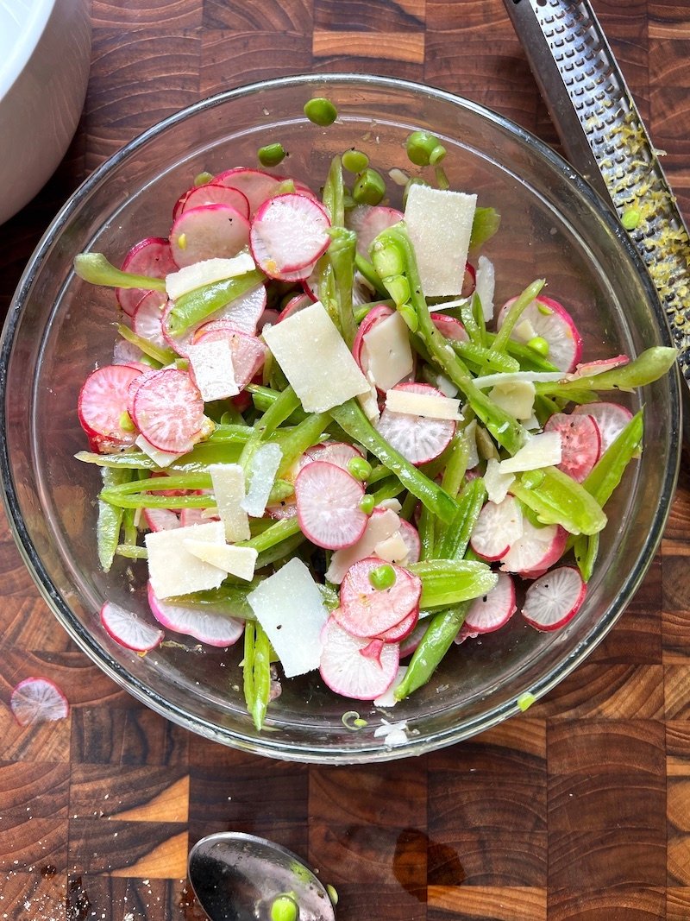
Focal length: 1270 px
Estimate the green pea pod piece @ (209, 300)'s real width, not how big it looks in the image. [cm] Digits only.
1.0
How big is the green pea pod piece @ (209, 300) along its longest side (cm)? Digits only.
3.9
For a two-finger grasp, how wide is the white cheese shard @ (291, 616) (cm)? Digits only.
2.4
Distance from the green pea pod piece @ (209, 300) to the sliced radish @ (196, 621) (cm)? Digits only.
11.8
